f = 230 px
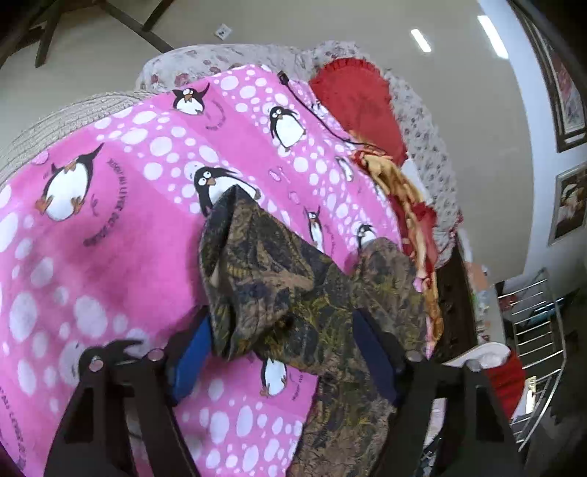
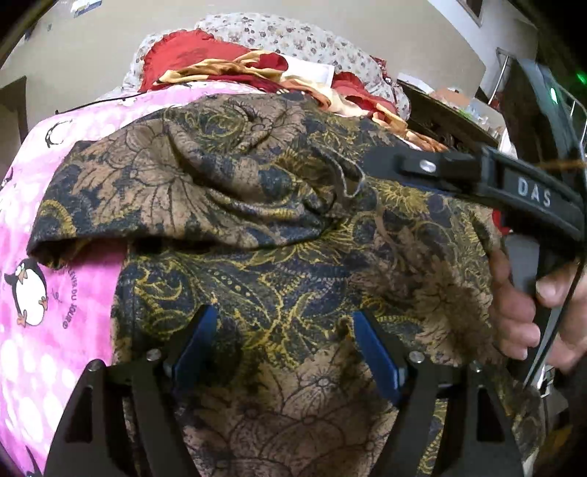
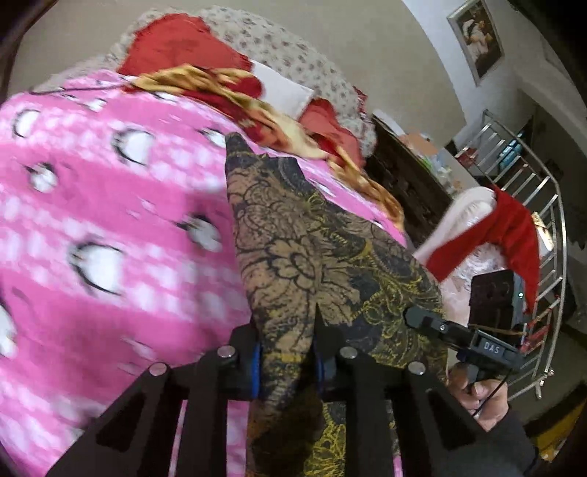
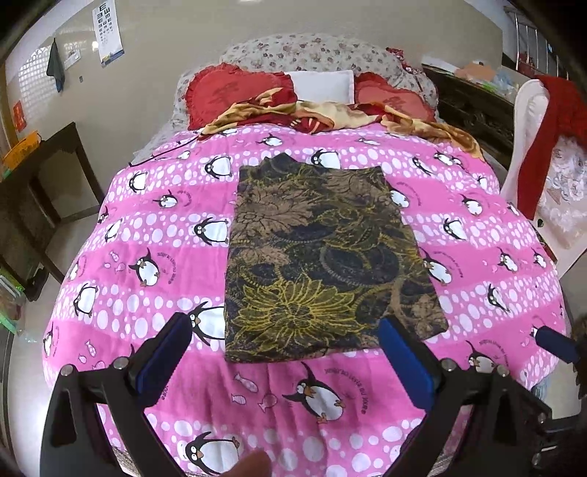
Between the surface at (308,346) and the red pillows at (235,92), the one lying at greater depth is the red pillows at (235,92).
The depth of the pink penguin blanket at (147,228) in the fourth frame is 11.5 inches.
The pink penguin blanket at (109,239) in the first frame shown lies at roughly 3.7 inches from the camera.
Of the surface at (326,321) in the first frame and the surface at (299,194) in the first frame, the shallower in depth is the surface at (326,321) in the first frame.
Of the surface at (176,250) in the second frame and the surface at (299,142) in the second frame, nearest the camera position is the surface at (176,250) in the second frame.
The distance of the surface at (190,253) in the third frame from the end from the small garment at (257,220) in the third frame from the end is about 1.8 inches.
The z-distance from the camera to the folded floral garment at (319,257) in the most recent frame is 8.9 inches.
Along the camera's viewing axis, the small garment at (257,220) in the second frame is 5.5 inches out.
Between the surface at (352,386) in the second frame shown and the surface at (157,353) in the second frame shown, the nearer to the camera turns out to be the surface at (157,353) in the second frame shown.
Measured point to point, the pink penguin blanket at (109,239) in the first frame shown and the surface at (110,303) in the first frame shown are 1.4 inches apart.
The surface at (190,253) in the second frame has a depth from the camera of 4.8 inches.
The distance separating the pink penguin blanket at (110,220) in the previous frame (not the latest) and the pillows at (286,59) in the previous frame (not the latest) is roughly 35.4 inches.
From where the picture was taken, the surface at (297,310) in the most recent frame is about 8.0 inches away.
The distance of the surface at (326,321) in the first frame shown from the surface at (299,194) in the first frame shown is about 5.3 inches.
